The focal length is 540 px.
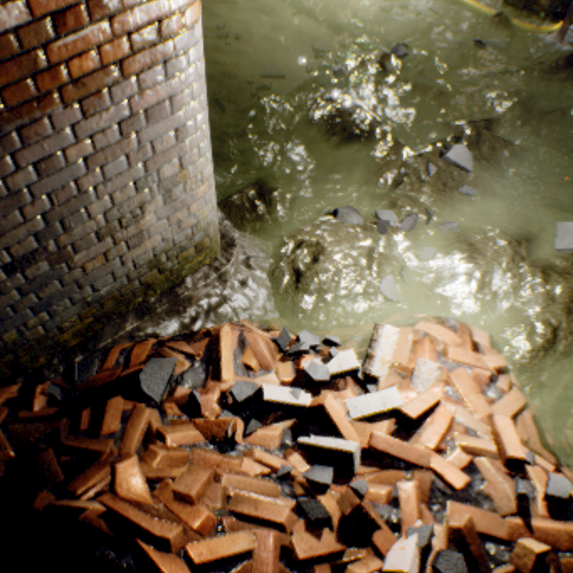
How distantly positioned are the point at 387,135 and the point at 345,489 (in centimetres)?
304

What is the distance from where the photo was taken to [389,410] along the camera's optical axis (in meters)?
3.22

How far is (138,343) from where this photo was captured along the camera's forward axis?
335cm

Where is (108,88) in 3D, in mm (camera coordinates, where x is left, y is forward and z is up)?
(743, 2135, 821)

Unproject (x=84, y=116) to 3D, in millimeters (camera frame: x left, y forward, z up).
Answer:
(849, 2151, 711)

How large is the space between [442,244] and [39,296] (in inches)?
112

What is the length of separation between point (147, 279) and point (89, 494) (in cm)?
137

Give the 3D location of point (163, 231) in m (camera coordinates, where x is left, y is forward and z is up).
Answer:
(0.72, 3.02, 0.32)

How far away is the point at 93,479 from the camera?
2.43m

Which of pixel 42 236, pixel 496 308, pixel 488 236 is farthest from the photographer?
pixel 488 236

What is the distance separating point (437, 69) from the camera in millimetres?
5603

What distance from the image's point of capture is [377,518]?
2.73 m

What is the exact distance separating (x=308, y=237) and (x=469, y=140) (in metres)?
1.73

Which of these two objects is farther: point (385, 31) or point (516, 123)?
point (385, 31)

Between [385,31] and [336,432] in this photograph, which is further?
[385,31]

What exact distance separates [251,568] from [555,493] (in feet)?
5.24

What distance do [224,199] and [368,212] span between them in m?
1.15

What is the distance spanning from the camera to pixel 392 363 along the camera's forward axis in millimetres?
3499

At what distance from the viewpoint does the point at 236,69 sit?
594cm

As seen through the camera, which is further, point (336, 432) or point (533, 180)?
point (533, 180)

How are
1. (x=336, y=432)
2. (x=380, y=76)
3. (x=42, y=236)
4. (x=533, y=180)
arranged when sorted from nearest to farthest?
1. (x=42, y=236)
2. (x=336, y=432)
3. (x=533, y=180)
4. (x=380, y=76)

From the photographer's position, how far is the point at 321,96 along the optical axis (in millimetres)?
4939

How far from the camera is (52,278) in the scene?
2.68 metres
